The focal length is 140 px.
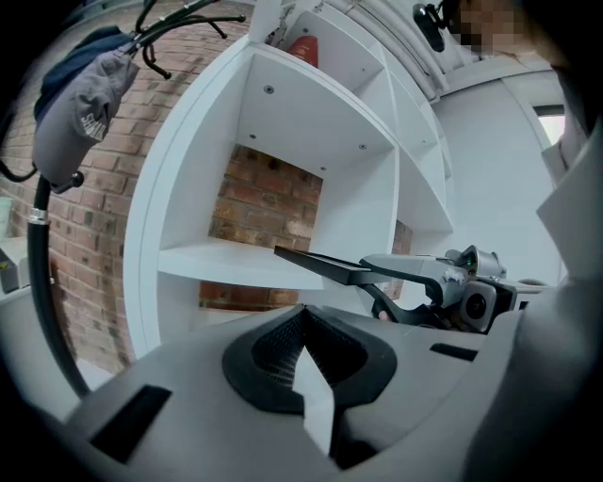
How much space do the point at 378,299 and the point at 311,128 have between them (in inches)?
11.53

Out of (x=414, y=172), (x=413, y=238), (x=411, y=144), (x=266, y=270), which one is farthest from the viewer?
(x=413, y=238)

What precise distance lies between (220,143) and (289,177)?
30.3 centimetres

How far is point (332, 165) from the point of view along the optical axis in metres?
0.334

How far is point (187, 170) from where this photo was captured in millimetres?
102

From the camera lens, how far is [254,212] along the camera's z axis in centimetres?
41.9

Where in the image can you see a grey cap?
(80, 104)

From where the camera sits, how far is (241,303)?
41.5 centimetres

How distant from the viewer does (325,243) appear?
35.0 cm

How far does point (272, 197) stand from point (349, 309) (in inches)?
14.84

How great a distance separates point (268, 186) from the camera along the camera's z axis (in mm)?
430

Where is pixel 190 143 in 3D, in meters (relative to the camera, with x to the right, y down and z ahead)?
(-0.094, -0.079, 0.087)

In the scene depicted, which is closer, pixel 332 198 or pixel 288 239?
pixel 332 198

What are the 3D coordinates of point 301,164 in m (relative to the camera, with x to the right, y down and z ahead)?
(-0.006, -0.202, 0.363)

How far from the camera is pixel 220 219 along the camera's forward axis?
375mm

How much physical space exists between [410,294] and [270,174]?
38.61 inches

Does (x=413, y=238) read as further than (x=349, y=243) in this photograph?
Yes

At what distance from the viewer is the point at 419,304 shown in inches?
25.51
